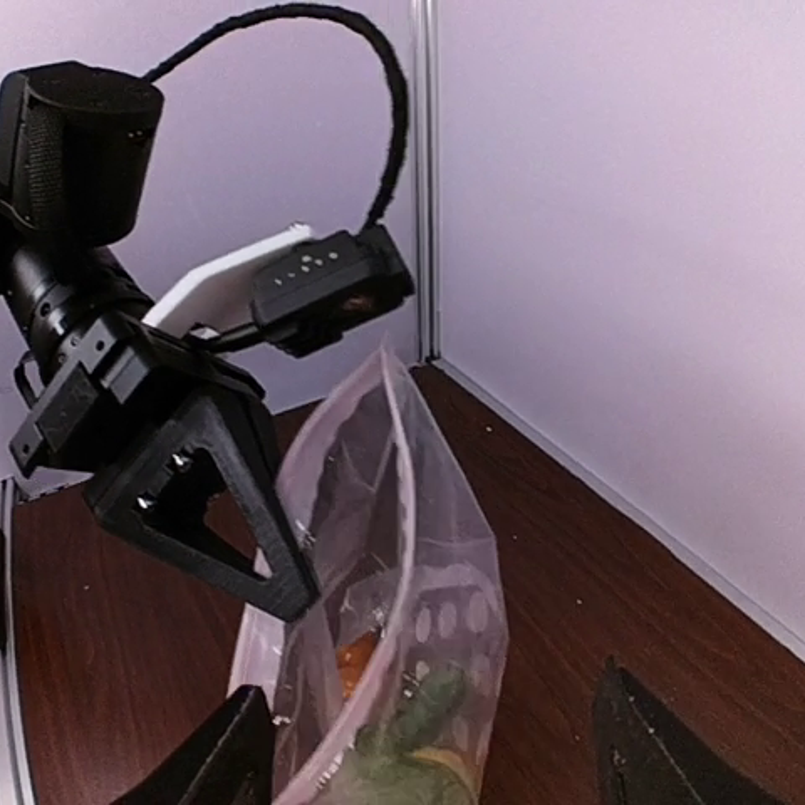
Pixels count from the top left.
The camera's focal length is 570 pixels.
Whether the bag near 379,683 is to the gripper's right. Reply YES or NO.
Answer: NO
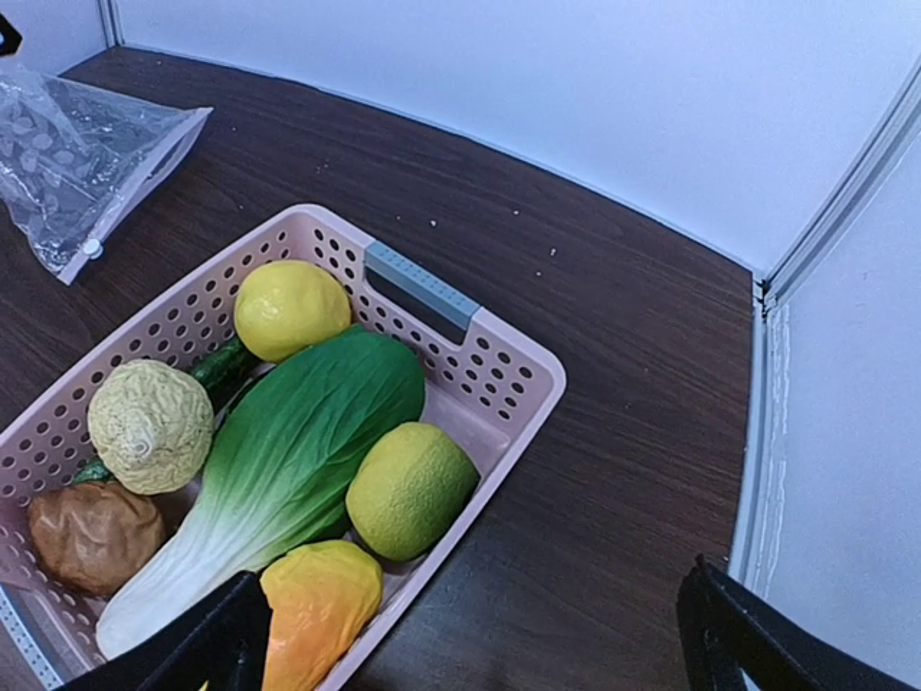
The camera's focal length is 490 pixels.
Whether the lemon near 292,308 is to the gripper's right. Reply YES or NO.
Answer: NO
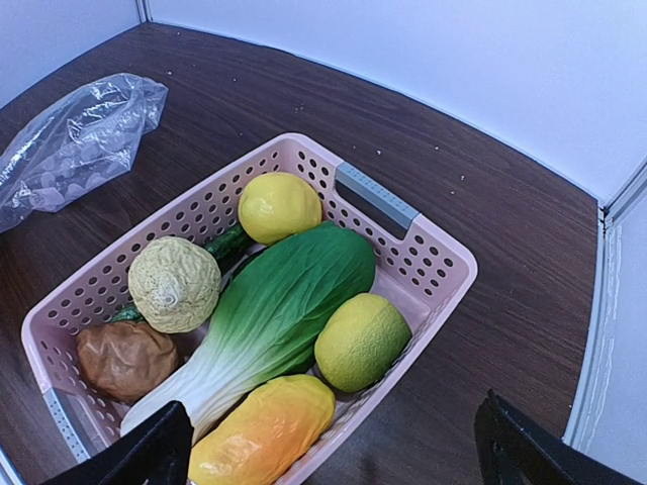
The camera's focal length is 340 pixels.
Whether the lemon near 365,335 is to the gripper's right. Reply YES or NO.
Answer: YES
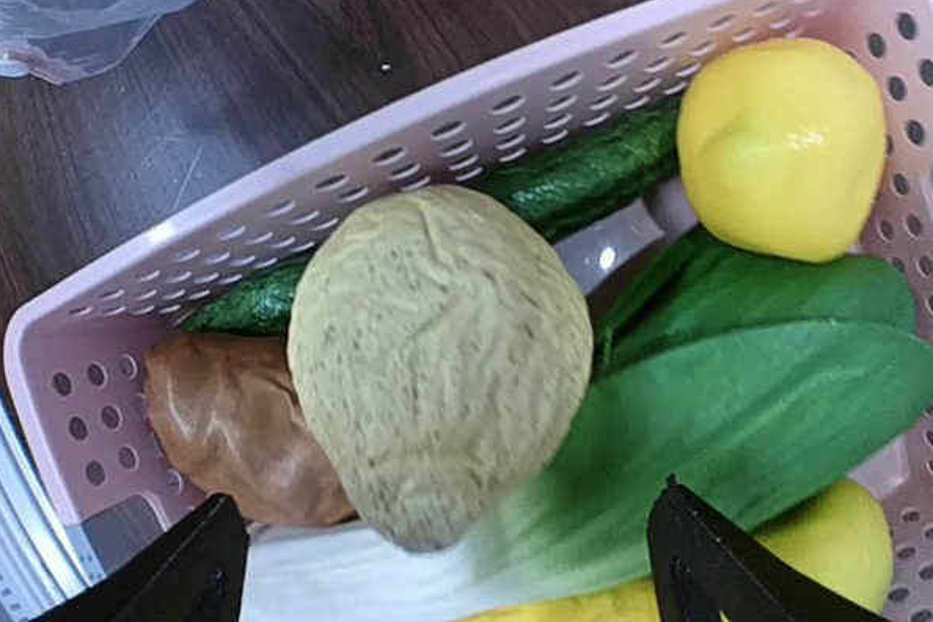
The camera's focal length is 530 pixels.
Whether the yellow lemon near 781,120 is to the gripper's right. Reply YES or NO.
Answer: YES
